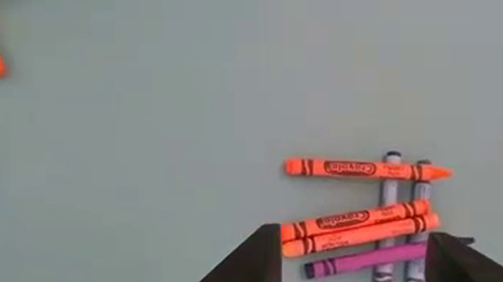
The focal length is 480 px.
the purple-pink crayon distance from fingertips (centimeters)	14.3
